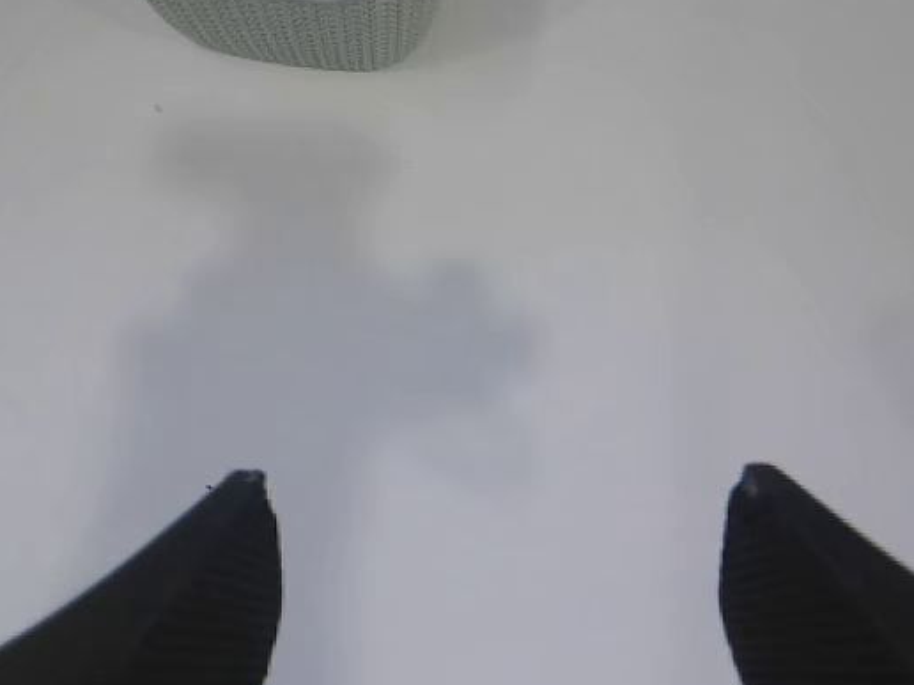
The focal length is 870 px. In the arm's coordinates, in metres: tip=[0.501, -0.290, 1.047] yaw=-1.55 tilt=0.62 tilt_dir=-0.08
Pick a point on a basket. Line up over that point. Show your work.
Basket: at (300, 18)
Spot straight below the gripper: (446, 485)
Gap right in the picture ≈ -0.062 m
Gap up in the picture ≈ 0.195 m
Picture right, in the arm's axes = (cos(yaw), sin(yaw)) = (cos(-1.55), sin(-1.55)) = (0.021, -1.000)
Picture up, in the arm's axes = (-sin(yaw), cos(yaw)) = (1.000, 0.021)
Move = gap right × picture right + gap up × picture up = -0.062 × (0.021, -1.000) + 0.195 × (1.000, 0.021) = (0.194, 0.066) m
New position = tip + move = (0.501, -0.290) + (0.194, 0.066) = (0.695, -0.224) m
Length of the move = √(0.194² + 0.066²) = 0.205 m
Lined up before moving (within 0.02 m)? 0.205 ≥ 0.02, so no
